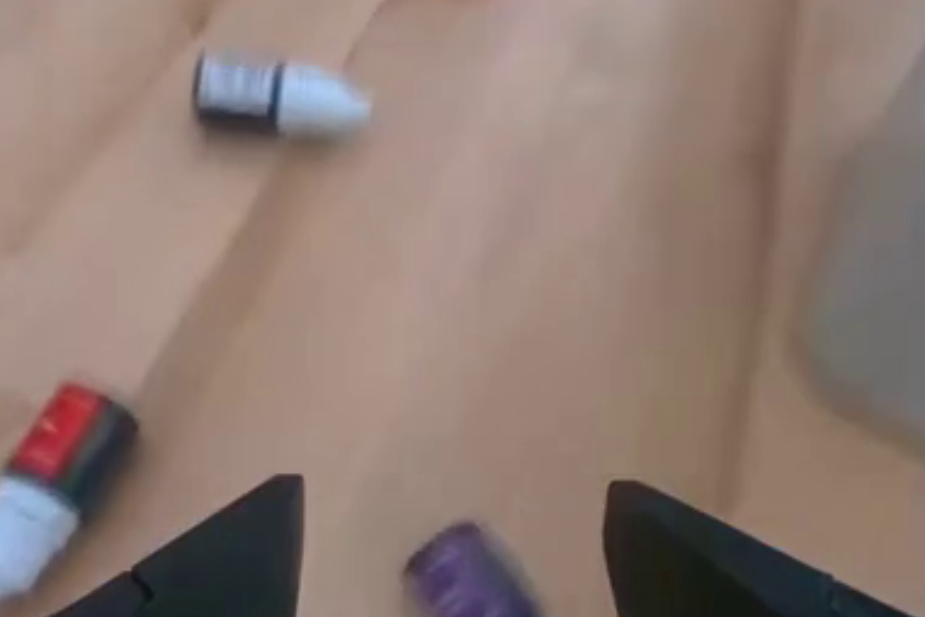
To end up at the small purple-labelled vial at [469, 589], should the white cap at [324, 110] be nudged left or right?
right
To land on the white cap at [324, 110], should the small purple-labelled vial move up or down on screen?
up
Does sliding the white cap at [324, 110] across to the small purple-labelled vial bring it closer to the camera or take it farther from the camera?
closer
